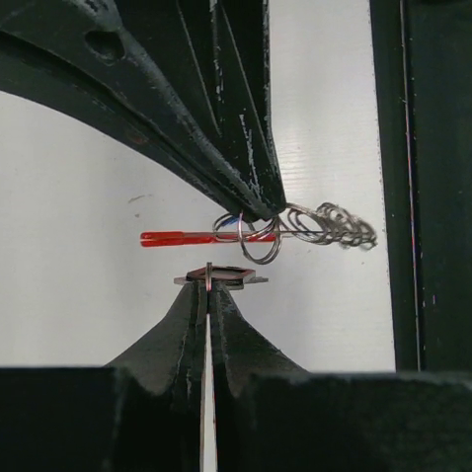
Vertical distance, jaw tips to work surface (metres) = 0.263
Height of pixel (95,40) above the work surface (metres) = 0.315
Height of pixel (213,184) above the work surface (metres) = 0.274
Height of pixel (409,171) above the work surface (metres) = 0.000
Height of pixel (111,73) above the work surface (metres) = 0.310
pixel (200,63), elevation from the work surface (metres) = 0.281
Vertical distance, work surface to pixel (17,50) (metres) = 0.317
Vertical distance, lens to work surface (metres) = 0.410
